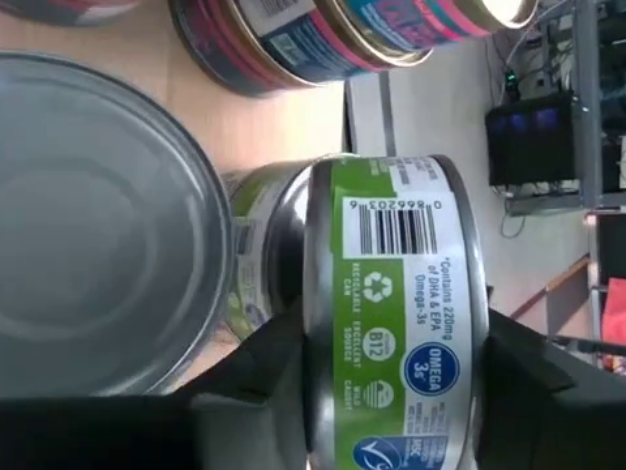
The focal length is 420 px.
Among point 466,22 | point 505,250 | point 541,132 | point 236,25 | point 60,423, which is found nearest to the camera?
point 60,423

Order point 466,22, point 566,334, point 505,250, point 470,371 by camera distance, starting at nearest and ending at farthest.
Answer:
point 470,371 < point 466,22 < point 505,250 < point 566,334

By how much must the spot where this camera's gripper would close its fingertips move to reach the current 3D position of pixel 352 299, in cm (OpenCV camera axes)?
(-1.2, -0.7, -3.2)

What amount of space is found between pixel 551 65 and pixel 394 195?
3030 millimetres

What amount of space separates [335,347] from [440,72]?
227.6 cm

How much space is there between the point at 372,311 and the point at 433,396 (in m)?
0.02

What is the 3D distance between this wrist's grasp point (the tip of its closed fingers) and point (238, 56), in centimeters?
13.3

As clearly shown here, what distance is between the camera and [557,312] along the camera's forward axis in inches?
132.25

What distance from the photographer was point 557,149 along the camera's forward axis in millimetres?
2196

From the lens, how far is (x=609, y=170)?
2345 mm

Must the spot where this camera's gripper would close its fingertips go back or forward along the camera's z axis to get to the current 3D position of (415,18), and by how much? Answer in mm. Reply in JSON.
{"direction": "forward", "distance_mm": 22}

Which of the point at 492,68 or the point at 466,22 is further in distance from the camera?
the point at 492,68

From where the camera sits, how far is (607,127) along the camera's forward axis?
2.34m

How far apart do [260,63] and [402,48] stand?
64 mm

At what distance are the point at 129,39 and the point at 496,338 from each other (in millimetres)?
192

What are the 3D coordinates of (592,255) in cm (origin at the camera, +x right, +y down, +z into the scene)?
(274.9, 19.9, 392.9)

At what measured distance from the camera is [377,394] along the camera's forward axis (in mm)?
75

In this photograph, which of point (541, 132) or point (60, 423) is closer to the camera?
point (60, 423)

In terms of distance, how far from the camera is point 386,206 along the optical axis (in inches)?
3.27

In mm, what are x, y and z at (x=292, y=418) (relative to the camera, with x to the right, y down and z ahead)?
(-3, 30, 71)

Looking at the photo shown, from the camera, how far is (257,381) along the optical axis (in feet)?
0.20

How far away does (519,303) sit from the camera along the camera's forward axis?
278.9cm

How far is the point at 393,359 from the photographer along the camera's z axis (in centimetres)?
7.5

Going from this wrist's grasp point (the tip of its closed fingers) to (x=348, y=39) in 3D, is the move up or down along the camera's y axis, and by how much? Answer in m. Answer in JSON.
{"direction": "up", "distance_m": 0.087}

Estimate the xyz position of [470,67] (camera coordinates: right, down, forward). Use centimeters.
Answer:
(88.5, -94.2, 231.2)

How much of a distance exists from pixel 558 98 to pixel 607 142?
50.1 centimetres

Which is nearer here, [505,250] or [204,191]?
[204,191]
